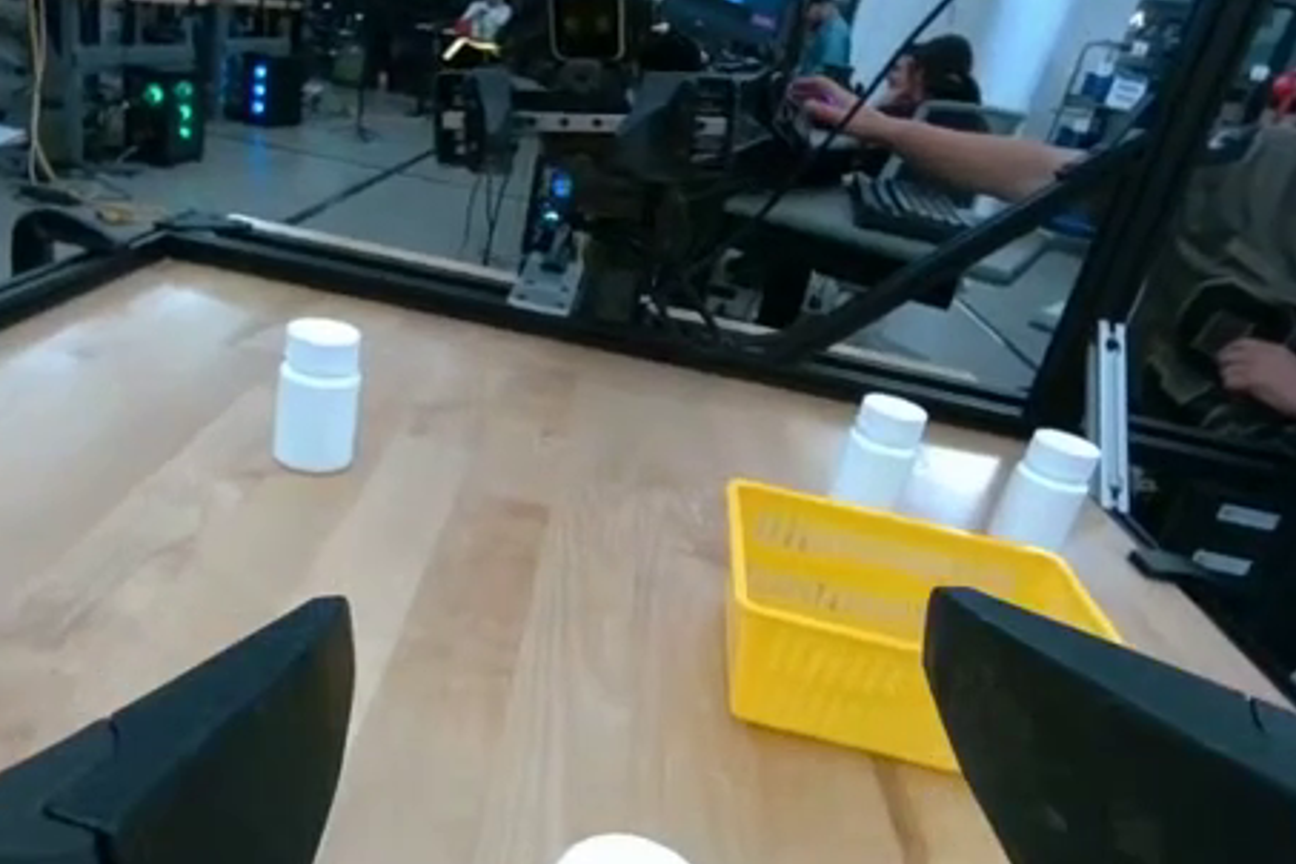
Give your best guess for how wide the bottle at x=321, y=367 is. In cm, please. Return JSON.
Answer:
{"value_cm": 3.9}
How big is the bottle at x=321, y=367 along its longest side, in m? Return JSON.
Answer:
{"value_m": 0.074}
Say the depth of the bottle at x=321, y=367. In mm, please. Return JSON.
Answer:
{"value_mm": 432}
